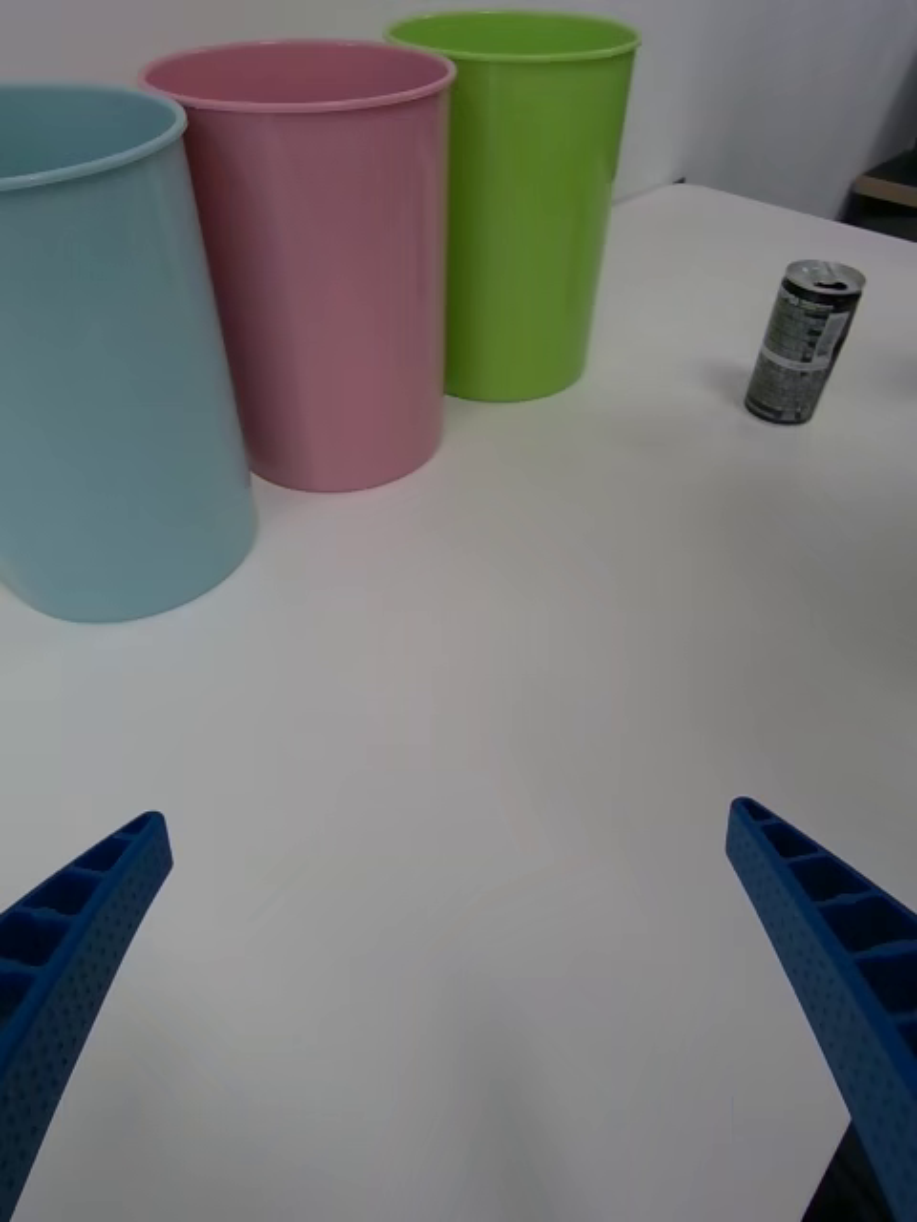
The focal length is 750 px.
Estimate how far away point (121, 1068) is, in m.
0.253
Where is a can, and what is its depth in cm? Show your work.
Location: (803, 338)
Edges: (766, 330), (839, 354)
Apparent span = √((839 − 766)² + (354 − 330)²) = 77 px
Physical span ≈ 5.1 cm
Depth = focal length × physical span / apparent span = 750 × 5.1 / 77 = 49.7 cm
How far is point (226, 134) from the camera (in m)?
0.317
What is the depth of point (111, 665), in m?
0.367
